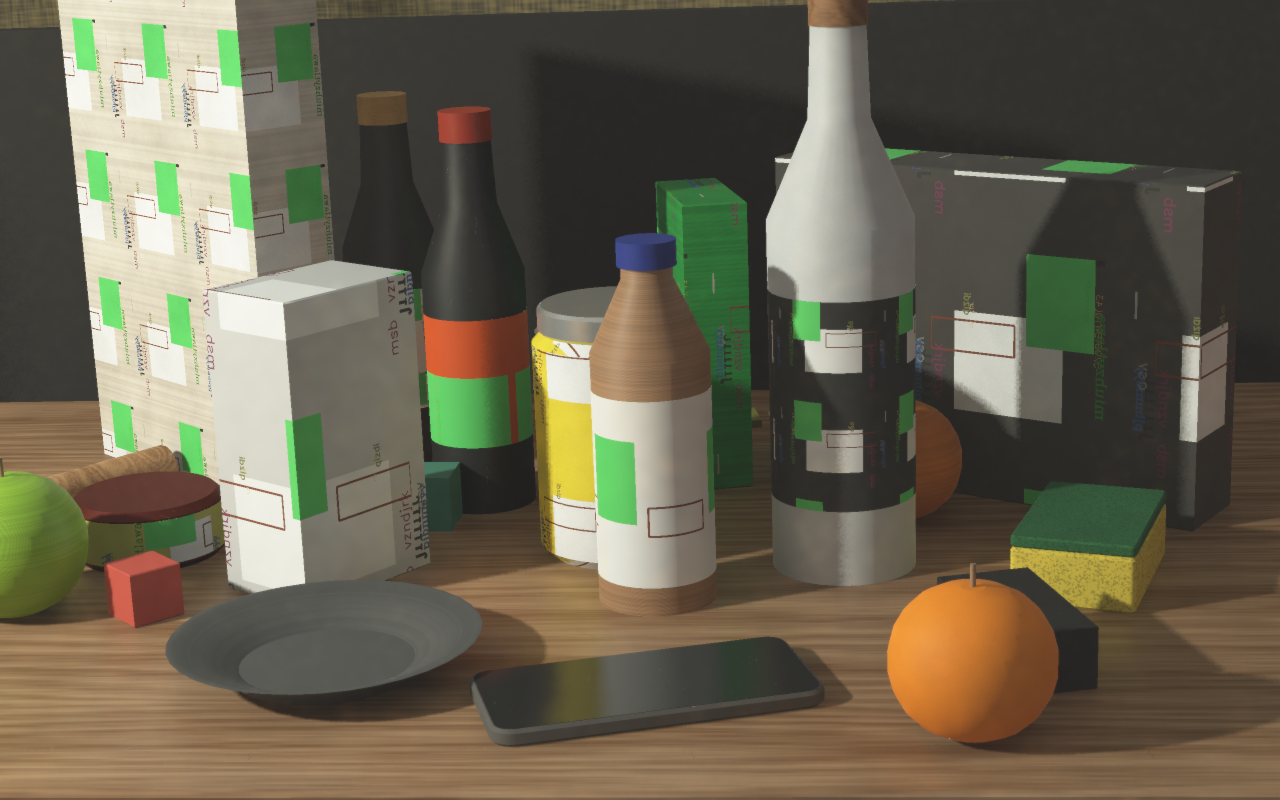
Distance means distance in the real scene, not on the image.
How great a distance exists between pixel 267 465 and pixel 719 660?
0.263m

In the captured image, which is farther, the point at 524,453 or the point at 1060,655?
the point at 524,453

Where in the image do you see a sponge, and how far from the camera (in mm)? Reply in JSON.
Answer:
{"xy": [1093, 543], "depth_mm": 1064}

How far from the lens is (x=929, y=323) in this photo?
125.0 cm

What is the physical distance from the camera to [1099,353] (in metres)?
1.192

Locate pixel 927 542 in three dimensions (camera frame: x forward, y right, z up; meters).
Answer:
(1.184, 0.157, -0.078)

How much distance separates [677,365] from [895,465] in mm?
136

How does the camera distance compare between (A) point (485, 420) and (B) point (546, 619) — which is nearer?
(B) point (546, 619)

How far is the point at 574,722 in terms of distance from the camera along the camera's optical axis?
0.944 meters

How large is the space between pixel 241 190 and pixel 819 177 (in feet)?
1.141

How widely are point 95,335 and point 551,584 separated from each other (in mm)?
413

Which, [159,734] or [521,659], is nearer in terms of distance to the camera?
[159,734]

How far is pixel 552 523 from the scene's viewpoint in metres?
1.164

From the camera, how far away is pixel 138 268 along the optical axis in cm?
132.9

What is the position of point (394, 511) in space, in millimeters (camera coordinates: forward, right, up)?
(1151, -130, -59)

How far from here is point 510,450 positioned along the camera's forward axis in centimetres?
125.6

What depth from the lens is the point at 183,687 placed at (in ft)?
3.346

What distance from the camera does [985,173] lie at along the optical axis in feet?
3.961

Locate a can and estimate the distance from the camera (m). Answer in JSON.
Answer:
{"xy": [153, 517], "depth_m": 1.170}
